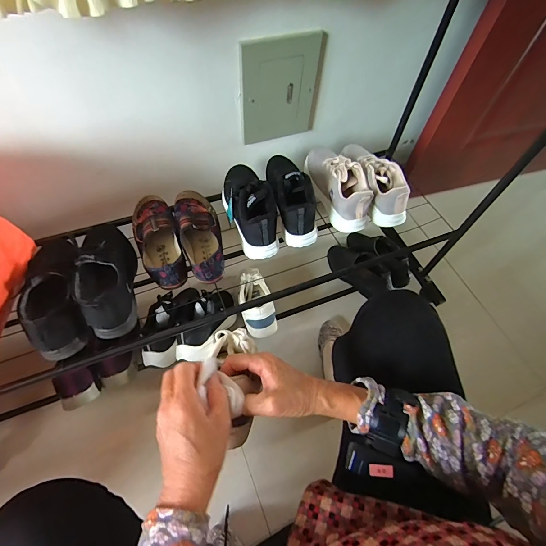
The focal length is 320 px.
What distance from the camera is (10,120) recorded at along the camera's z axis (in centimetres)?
56.7

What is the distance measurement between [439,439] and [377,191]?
1.715 ft

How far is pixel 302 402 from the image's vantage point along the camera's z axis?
0.35m

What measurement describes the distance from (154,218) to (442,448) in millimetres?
607

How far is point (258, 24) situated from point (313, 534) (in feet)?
2.62

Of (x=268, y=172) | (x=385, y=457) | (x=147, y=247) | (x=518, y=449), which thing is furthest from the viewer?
(x=268, y=172)

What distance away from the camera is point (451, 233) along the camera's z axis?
801mm

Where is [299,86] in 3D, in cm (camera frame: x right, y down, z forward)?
(6.0, -42.2, 73.6)

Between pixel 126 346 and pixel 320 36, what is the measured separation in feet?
2.47

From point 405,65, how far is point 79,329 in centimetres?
85.9

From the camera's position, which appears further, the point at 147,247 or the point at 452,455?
the point at 147,247

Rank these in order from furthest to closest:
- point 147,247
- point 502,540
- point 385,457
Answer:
point 147,247 > point 385,457 > point 502,540

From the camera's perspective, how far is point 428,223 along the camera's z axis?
1.10 metres

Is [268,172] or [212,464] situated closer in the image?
[212,464]

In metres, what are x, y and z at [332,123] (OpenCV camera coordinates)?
(0.162, -0.408, 0.883)

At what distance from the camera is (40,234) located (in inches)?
29.62

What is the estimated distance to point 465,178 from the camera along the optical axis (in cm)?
115.6

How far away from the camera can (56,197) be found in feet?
2.33

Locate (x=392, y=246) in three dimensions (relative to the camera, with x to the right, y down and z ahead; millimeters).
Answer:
(361, -80, 979)

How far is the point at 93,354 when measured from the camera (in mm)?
701

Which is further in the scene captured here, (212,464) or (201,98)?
(201,98)

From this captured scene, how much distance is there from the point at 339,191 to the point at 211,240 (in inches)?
11.63

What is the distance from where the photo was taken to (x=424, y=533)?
9.82 inches
